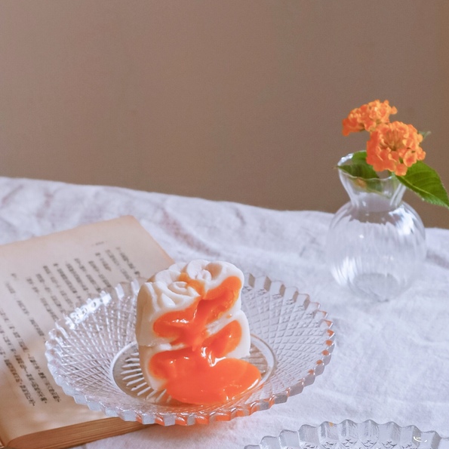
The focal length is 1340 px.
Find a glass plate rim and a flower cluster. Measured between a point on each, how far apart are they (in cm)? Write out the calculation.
Glass plate rim: at (195, 412), depth ≈ 65.0 cm
Flower cluster: at (385, 137), depth ≈ 70.5 cm
Difference in the image plane ≈ 17.2 cm
Depth difference = 70.5 − 65.0 = 5.5 cm
Distance = √(difference in the image plane² + depth difference²) = √(17.2² + 5.5²) = 18.1 cm
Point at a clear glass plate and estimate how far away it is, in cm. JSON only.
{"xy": [120, 376], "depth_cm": 69.2}
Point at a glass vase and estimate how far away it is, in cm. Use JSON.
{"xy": [375, 238], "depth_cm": 75.7}
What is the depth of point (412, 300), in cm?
76.2
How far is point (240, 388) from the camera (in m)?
0.673
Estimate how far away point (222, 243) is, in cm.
84.2
